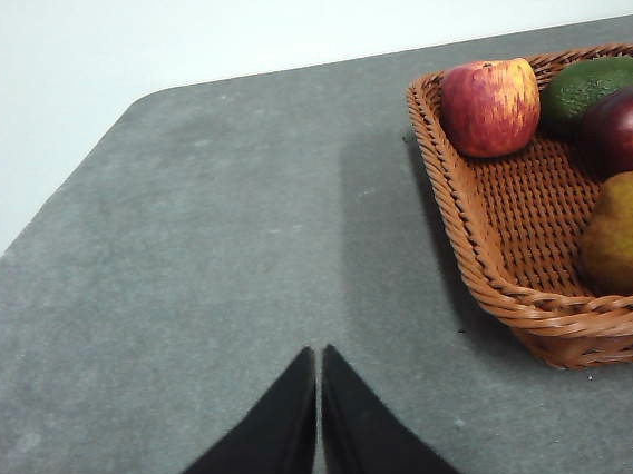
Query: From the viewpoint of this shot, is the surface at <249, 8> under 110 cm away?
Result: Yep
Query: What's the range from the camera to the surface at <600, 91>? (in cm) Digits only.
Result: 35.5
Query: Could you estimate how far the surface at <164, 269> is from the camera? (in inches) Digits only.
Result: 14.2
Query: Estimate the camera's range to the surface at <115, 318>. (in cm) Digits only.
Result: 32.5
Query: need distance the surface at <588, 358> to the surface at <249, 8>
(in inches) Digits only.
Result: 23.7
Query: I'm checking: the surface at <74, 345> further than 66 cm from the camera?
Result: Nope
